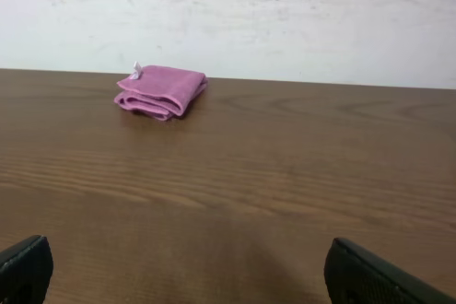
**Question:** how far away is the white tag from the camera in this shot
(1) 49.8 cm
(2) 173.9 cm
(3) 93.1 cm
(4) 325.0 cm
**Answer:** (1)

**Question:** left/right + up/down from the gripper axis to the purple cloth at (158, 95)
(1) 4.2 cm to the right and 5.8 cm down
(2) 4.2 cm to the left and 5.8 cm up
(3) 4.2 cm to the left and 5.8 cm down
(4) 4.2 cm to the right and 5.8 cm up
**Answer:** (3)

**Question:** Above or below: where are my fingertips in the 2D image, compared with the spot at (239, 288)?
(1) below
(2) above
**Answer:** (2)

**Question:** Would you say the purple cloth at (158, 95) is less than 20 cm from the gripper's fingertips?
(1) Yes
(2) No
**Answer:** (2)

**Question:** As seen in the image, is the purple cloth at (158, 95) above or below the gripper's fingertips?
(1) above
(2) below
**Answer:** (1)

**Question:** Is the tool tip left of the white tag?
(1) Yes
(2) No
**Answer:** (2)

